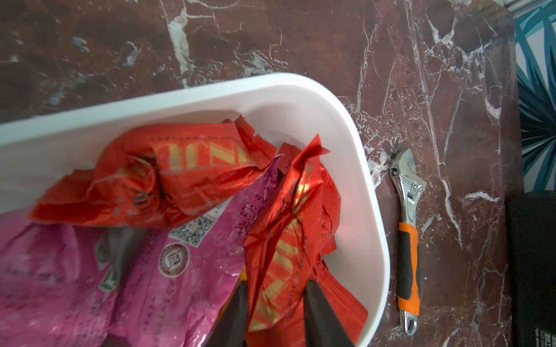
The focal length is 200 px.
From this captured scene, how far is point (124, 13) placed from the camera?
130mm

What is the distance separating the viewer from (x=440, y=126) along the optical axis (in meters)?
0.291

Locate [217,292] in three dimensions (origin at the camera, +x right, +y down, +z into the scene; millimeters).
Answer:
(-31, 57, 104)

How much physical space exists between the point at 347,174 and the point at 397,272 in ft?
0.580

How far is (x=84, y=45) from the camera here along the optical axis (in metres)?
0.121

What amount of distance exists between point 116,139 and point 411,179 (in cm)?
27.2

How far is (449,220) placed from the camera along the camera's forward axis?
0.297 meters

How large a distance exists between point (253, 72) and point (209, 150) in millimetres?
109

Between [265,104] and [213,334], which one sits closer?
[213,334]

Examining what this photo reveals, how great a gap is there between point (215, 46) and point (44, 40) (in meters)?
0.096

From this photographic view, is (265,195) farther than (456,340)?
No

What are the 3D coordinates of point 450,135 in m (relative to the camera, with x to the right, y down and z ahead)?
(0.258, -0.053, 0.303)

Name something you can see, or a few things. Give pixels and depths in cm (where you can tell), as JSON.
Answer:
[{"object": "red bag", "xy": [282, 240]}, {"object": "pink bag", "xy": [67, 275], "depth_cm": 7.9}, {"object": "box", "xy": [176, 104], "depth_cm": 8.2}]

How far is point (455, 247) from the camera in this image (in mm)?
303

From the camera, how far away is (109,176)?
7.5cm

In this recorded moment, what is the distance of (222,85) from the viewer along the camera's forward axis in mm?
91

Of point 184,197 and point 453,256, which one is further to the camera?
point 453,256

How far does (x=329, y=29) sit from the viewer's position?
205 mm
